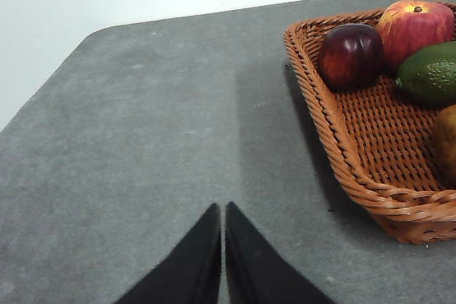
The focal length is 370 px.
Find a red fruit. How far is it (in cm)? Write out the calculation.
Location: (350, 57)
Edges: (350, 24), (350, 89)
Span in the image = 89 - 24 = 65 px
Real span ≈ 6.3 cm
Distance from the camera = focal length × real span / span in the image = 370 × 6.3 / 65 = 35.9 cm
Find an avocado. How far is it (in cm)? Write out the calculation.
Location: (441, 74)
Edges: (438, 44), (438, 105)
Span in the image = 105 - 44 = 61 px
Real span ≈ 5.3 cm
Distance from the camera = focal length × real span / span in the image = 370 × 5.3 / 61 = 32.1 cm
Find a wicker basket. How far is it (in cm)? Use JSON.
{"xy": [374, 133], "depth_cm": 31.6}
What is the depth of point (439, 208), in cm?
18.4
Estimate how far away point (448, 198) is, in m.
0.186
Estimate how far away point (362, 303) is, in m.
0.208
